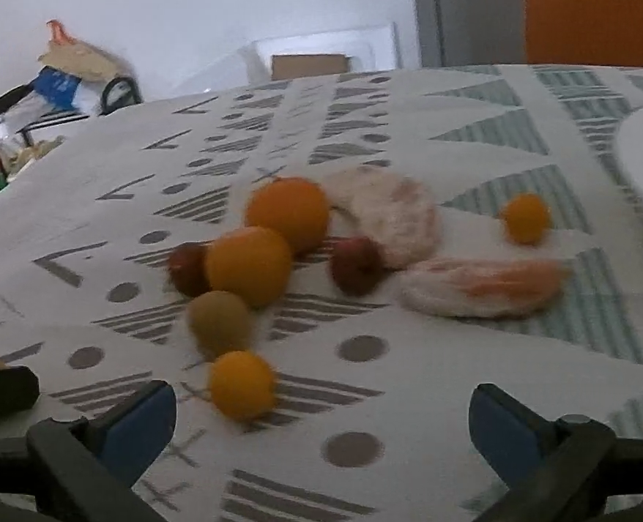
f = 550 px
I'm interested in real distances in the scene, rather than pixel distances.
d(point (284,41), point (443,10)): 0.52 m
point (129,14) depth estimate: 1.71 m
direct distance point (129,14)–point (348,487): 1.94 m
straight-line distance point (453,23) to point (239,509): 1.66 m
